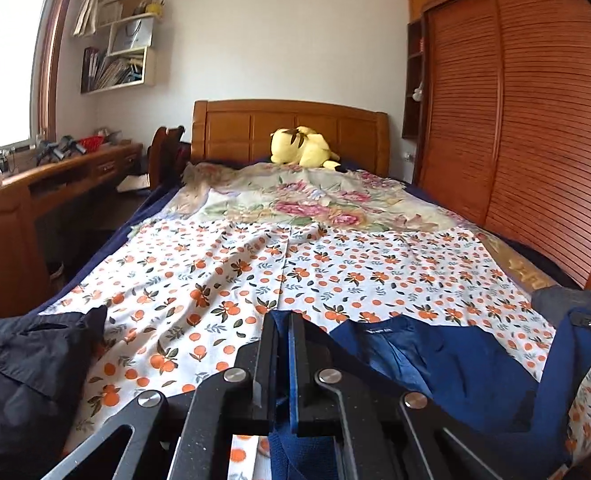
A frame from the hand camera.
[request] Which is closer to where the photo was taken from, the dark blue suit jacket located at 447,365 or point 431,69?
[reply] dark blue suit jacket located at 447,365
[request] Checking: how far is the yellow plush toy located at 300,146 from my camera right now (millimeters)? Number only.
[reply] 1650
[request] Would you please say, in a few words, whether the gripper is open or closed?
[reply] Slightly open
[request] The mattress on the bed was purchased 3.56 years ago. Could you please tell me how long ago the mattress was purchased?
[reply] The mattress was purchased 3.56 years ago.
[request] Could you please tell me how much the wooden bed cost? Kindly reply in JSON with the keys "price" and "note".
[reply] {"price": null, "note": "The price can't be told from the photo."}
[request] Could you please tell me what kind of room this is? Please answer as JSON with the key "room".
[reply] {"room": "bedroom"}
